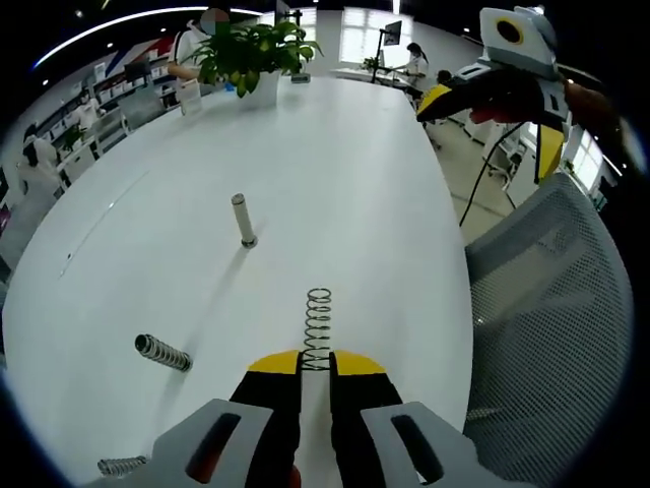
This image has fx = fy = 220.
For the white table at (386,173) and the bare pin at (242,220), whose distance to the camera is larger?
The white table
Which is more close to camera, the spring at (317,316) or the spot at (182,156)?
The spring at (317,316)
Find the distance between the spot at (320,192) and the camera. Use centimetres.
26.7 centimetres
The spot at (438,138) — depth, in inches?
105.8 inches
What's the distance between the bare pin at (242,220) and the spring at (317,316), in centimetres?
10.5 centimetres
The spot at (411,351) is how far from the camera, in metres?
0.150 metres
